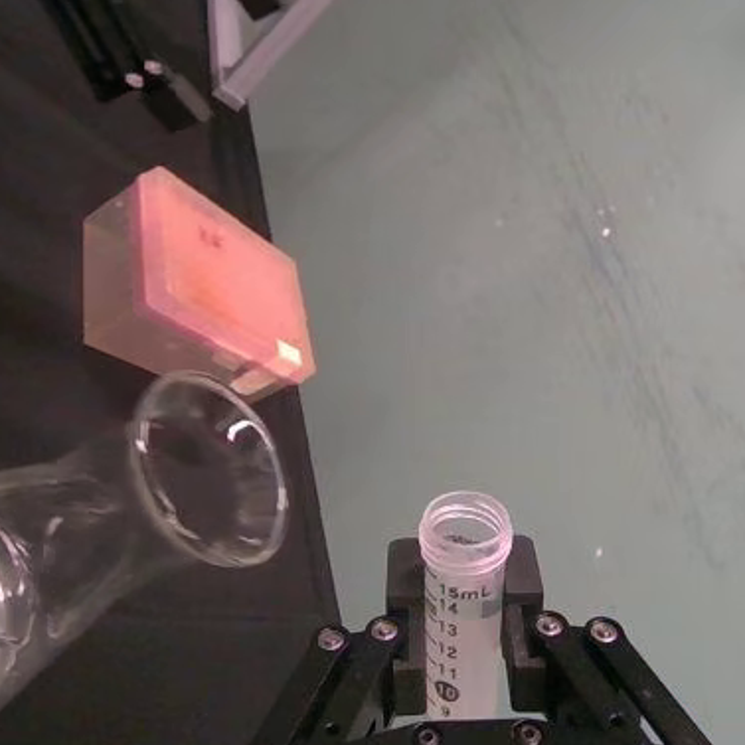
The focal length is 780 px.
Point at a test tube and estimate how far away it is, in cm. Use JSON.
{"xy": [465, 526], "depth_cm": 15.1}
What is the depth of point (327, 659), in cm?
12.8
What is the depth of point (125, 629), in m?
0.318
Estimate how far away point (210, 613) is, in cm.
36.4
